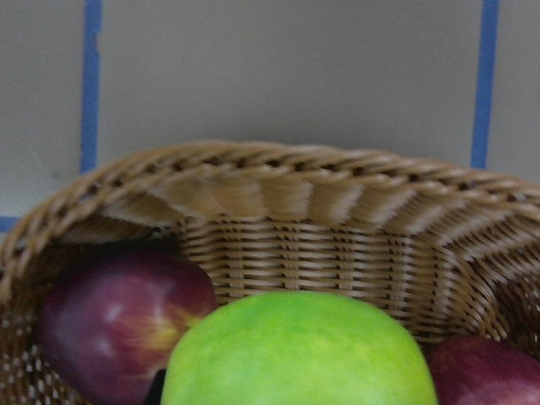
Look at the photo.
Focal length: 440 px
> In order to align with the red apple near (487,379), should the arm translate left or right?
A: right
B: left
A
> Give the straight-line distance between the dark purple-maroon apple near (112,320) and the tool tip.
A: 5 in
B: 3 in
B
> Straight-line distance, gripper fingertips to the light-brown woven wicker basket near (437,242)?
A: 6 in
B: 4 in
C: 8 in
A
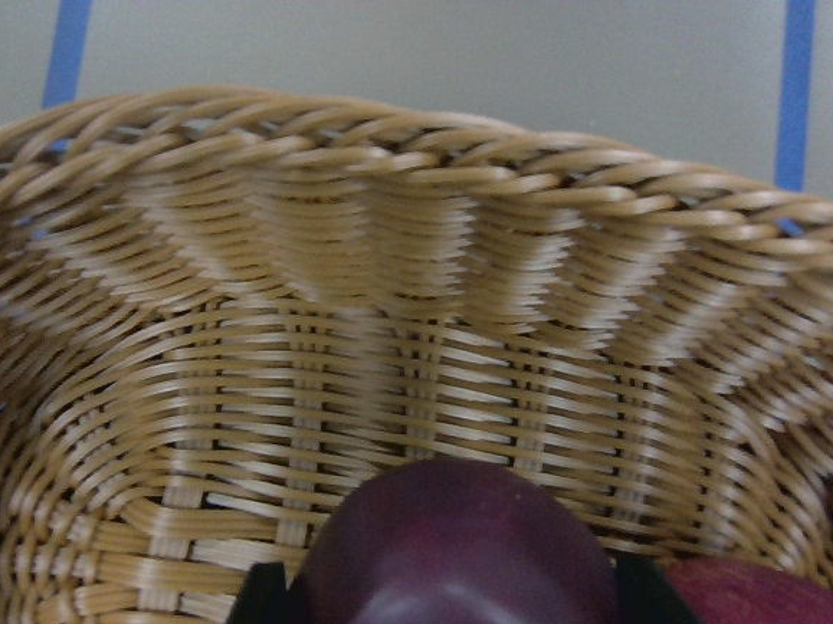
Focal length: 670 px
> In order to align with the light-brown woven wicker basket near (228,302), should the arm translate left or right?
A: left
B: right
A
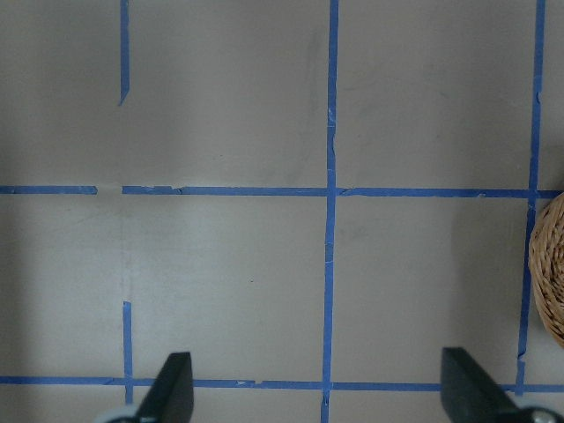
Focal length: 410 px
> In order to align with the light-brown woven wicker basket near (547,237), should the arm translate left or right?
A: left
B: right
B
